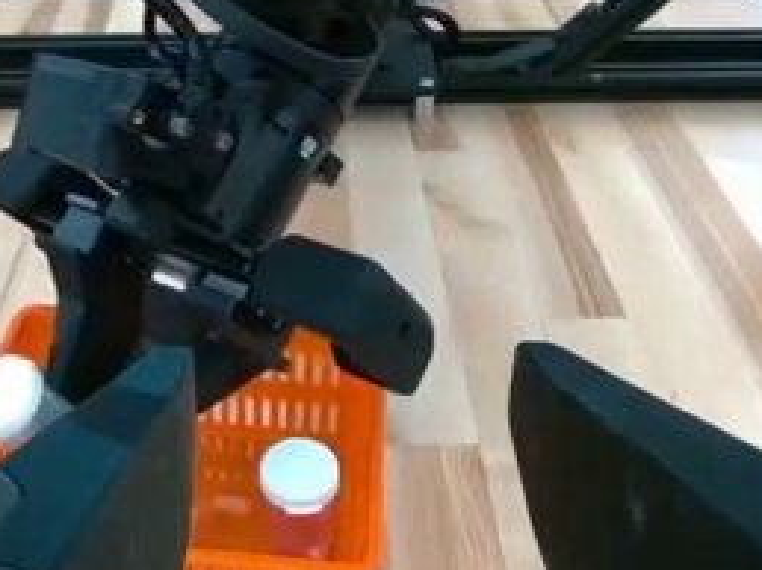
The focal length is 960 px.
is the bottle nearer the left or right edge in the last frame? left
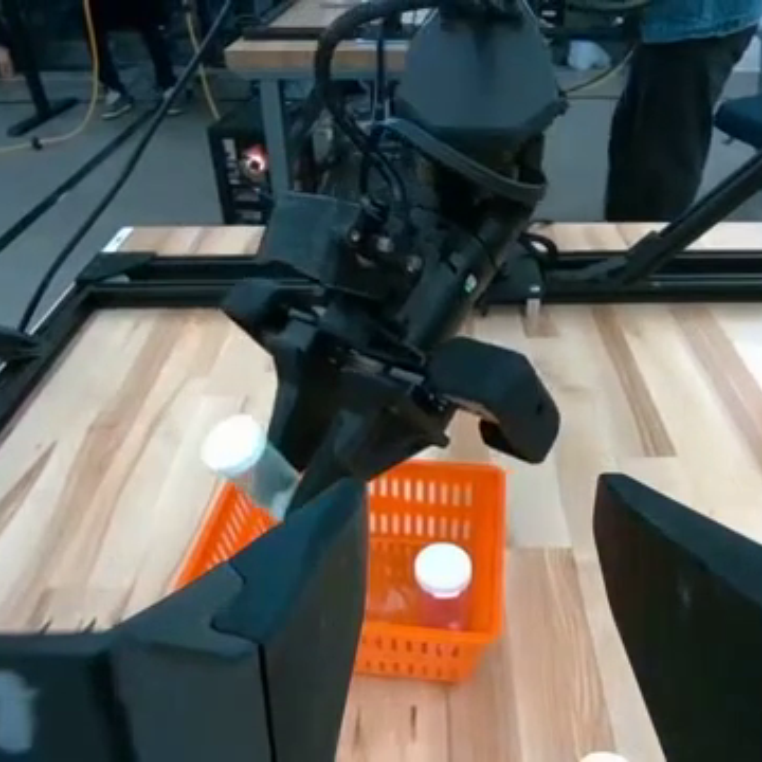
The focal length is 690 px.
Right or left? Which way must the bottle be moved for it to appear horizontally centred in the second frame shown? right
